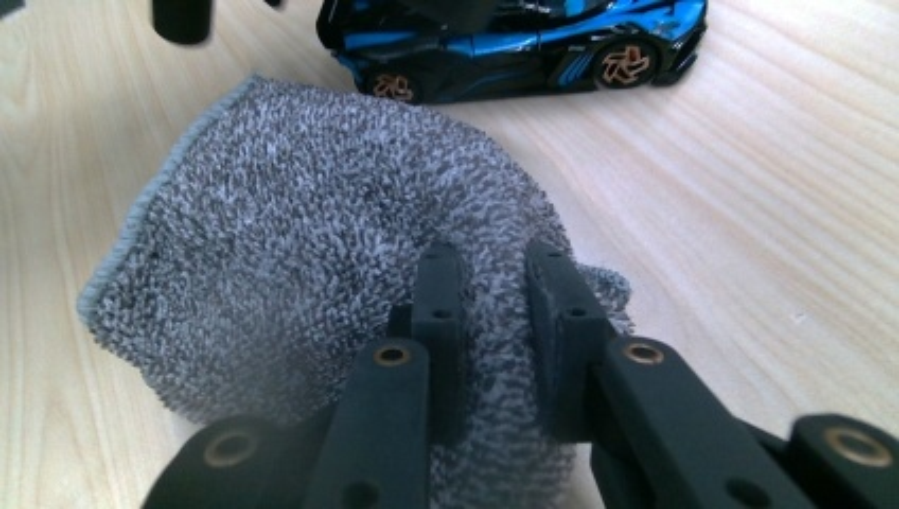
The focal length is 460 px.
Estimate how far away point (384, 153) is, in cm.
10.2
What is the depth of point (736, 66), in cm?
17.2
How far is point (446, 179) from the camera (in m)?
0.10
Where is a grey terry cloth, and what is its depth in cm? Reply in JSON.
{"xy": [316, 181], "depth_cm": 10.3}
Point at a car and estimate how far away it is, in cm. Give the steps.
Position in the image: (554, 47)
Opposite edges: (331, 51), (696, 51)
Span in pixels = 696 - 331 = 365 px
Real span ~ 13.9 cm
Distance from the camera = focal length * real span / span in pixels = 460 * 13.9 / 365 = 17.5 cm
